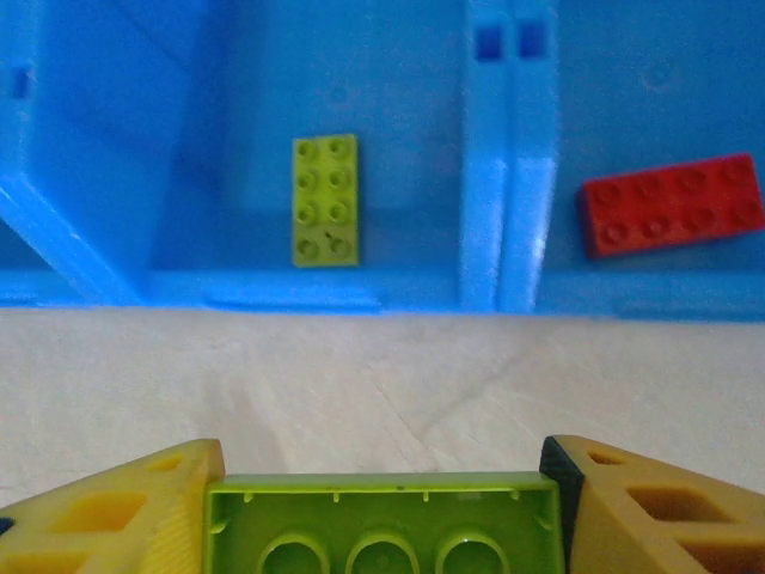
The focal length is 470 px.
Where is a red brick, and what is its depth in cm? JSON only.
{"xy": [672, 203], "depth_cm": 18.9}
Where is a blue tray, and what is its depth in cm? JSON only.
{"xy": [300, 291], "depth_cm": 18.1}
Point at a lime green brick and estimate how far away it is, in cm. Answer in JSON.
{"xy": [383, 531], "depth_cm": 7.7}
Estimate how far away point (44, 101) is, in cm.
14.7
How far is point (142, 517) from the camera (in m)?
0.064
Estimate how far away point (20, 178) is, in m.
0.141
